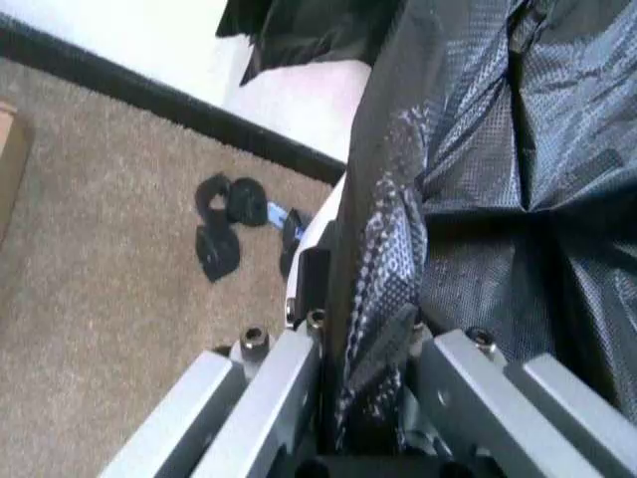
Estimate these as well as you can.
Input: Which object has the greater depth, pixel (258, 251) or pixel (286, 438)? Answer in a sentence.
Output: Pixel (258, 251) is more distant.
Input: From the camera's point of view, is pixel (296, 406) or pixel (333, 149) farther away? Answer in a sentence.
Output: Pixel (333, 149) lies farther out.
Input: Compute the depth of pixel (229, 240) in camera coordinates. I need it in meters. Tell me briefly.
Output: Around 0.480 m.
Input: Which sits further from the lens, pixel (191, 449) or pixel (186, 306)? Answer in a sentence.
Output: Pixel (186, 306) sits farther back.
